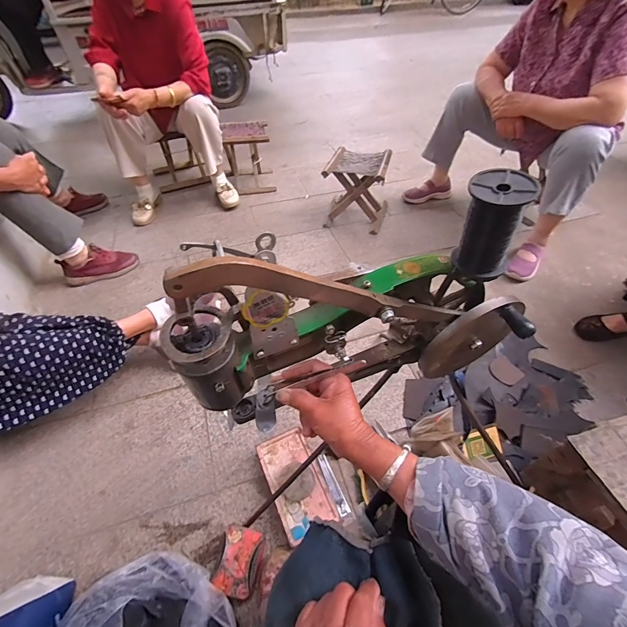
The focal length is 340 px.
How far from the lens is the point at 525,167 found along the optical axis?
1296 millimetres

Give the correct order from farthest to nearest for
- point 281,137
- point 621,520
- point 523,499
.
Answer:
point 281,137, point 621,520, point 523,499

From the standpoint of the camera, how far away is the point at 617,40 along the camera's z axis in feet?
2.904

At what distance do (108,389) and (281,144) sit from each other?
176.3cm

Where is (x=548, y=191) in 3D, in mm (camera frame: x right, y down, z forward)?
(727, -375, 1049)

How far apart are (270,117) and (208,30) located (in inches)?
23.41

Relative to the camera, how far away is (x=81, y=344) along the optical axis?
80.7 cm

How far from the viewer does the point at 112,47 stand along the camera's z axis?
1264mm

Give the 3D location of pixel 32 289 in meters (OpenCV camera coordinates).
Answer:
(-1.065, -0.091, 1.289)

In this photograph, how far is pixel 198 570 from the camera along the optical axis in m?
0.651

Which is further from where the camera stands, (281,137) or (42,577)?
(281,137)

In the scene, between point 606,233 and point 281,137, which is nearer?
point 606,233

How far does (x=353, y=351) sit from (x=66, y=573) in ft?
2.833

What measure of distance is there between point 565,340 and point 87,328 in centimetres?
133.9

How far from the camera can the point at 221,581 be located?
675 mm

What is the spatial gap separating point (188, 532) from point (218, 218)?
1.230 meters

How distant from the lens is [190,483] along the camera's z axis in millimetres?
851

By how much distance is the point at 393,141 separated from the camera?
1.993 meters

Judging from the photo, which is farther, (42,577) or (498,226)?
(42,577)

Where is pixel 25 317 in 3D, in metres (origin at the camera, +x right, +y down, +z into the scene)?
(-0.715, 0.010, 0.843)

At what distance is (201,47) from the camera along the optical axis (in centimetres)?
127.3

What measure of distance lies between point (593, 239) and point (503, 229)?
138.9cm

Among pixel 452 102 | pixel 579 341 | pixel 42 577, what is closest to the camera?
pixel 42 577
